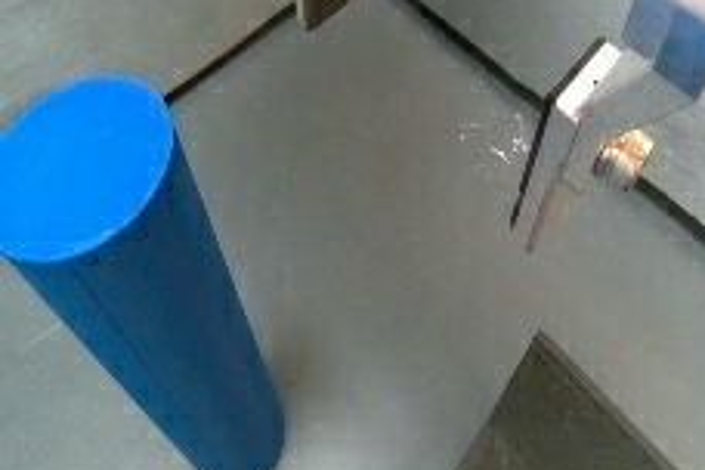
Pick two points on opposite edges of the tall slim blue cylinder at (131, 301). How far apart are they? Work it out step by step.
Actual size ≈ 12.0 cm
Endpoints: (52, 93), (195, 469)
Apparent size = √((195 - 52)² + (469 - 93)²) = 402 px
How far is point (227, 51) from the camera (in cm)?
33.8
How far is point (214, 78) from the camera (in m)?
0.33
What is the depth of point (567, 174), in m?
0.12
